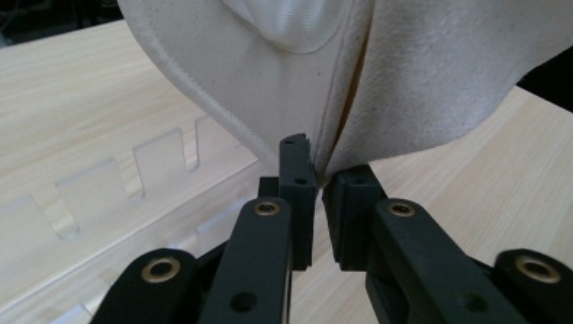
- How much distance separates the camera from the spot at (x=81, y=79)?
- 12.3 in
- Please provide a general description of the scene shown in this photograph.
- A black mechanical gripper is positioned at the lower edge of a pale fabric item, above a surface with a light wood grain. A clear plastic object with slots along its edge lies on the left side. Dark areas are visible in the background near the upper left and right edges.
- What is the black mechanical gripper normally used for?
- It is normally used for grasping and moving objects.
- What's the range from the camera to the spot at (x=431, y=50)?
- 2.7 in
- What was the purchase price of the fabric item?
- The photograph does not reveal its price.
- Say the depth of the cloth at (x=424, y=76).
- 2.8 in
- In this image, is the spot at (x=121, y=188) over 5 in away from the camera? (Y/N)
- Y
